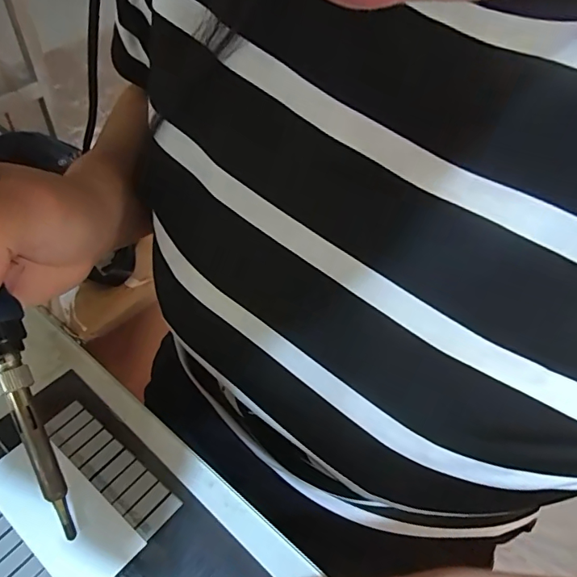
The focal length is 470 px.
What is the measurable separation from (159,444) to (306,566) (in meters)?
0.086

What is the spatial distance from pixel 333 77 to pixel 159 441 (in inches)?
6.79

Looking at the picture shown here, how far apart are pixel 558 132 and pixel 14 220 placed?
0.173m

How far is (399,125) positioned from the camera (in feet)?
0.610

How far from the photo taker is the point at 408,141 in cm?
18.6

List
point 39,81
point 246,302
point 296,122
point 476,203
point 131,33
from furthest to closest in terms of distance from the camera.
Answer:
point 39,81, point 131,33, point 246,302, point 296,122, point 476,203

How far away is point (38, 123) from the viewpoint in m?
1.240

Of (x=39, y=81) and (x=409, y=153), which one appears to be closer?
(x=409, y=153)

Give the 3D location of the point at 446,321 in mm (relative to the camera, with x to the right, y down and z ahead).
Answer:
(59, 14, 188)

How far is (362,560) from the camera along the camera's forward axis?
0.361 metres

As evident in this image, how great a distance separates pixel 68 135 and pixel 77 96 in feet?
0.609

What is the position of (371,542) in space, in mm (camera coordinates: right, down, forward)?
(66, 205, 368)

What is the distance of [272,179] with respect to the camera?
0.213m

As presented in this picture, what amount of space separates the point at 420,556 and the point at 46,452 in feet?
0.995

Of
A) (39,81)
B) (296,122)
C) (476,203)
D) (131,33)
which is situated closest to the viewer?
(476,203)

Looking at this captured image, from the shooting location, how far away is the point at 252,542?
19.3 centimetres

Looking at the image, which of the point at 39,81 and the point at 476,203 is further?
the point at 39,81

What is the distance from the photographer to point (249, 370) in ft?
1.301

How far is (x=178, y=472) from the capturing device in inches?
8.22

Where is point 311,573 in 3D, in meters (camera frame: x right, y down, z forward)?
(0.010, 0.118, 0.184)

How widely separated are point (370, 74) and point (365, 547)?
0.338 m

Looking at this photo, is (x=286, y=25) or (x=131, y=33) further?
(x=131, y=33)

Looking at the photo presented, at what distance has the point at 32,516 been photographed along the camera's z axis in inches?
7.22
